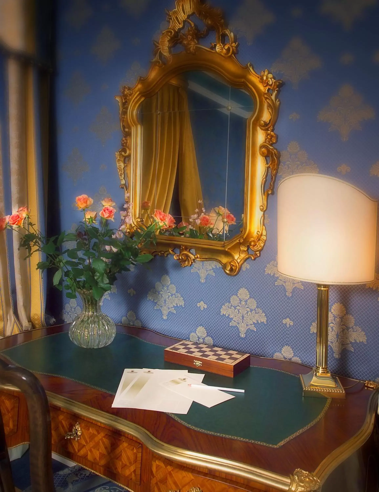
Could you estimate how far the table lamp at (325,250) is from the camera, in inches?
approx. 68.1 in

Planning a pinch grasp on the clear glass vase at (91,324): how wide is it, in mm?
approx. 133 mm

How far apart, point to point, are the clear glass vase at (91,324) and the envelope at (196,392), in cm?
approx. 47.5 cm

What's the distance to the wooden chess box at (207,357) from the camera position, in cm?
approx. 198.2 cm

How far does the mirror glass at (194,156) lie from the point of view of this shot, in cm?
approx. 217.7 cm

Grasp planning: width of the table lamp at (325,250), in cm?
approx. 24.3 cm

